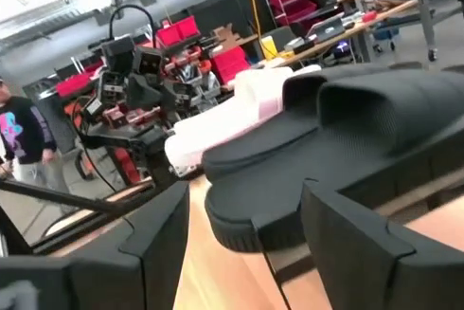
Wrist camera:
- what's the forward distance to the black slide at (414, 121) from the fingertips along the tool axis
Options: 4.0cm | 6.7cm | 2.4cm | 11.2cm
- 6.7cm
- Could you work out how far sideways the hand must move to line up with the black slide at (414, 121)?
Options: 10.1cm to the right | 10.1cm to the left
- 10.1cm to the right
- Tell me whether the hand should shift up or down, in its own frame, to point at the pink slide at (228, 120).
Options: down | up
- down
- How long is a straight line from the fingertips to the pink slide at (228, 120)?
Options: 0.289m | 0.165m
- 0.289m
